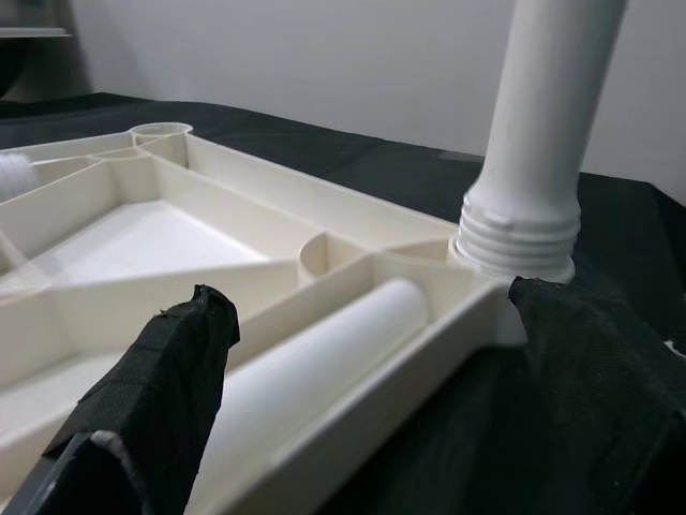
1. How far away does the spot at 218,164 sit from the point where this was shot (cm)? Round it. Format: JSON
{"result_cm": 35}
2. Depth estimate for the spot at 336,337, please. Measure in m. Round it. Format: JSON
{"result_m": 0.15}
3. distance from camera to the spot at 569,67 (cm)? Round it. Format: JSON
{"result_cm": 15}
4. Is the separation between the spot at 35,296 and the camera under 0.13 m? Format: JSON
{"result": false}
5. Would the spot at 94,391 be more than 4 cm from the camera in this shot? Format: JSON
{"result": true}
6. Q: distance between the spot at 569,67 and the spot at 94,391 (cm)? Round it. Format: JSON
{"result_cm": 16}
